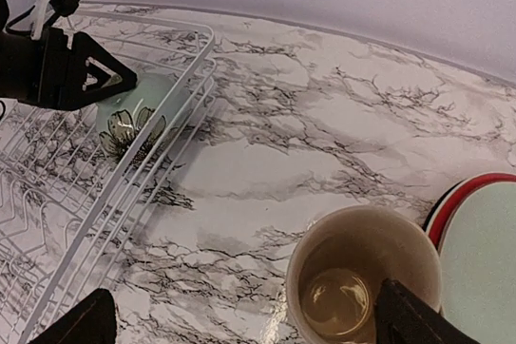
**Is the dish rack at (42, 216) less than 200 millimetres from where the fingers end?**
no

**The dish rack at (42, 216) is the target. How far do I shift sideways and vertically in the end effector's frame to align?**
254 millimetres to the left, 156 millimetres down

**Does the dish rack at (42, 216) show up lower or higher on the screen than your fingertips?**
higher

